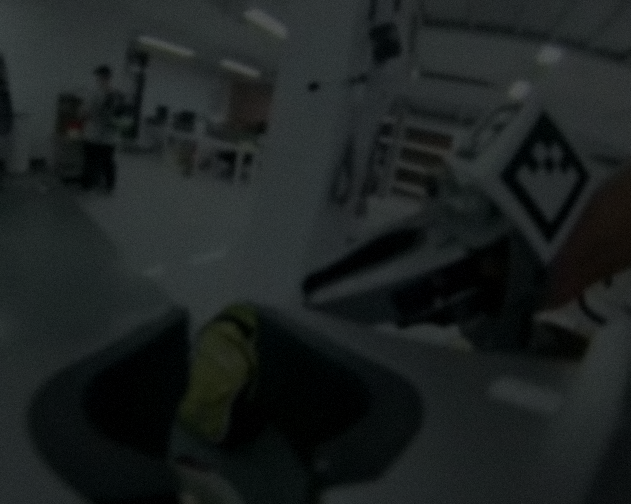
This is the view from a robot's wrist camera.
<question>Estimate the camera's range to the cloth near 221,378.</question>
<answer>From where the picture was taken, the cloth near 221,378 is about 75.1 centimetres away.</answer>
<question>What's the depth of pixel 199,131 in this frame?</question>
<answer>The distance from the camera to pixel 199,131 is 489.3 centimetres.</answer>
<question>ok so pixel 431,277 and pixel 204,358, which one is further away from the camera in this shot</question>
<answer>In this photo, of pixel 431,277 and pixel 204,358, the more distant one is pixel 204,358.</answer>
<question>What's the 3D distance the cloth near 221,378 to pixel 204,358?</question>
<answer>The Euclidean distance from the cloth near 221,378 to pixel 204,358 measures 7.8 centimetres.</answer>
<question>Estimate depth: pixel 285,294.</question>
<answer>Pixel 285,294 is at a depth of 87.8 centimetres.</answer>
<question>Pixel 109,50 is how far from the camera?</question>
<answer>From where the picture was taken, pixel 109,50 is about 230.7 centimetres away.</answer>
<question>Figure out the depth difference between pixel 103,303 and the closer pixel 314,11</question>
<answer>Subtracting the depth of pixel 314,11 from that of pixel 103,303 gives 55.7 centimetres.</answer>
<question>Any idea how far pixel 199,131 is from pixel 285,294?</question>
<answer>Pixel 199,131 and pixel 285,294 sit about 525.4 centimetres from each other.</answer>
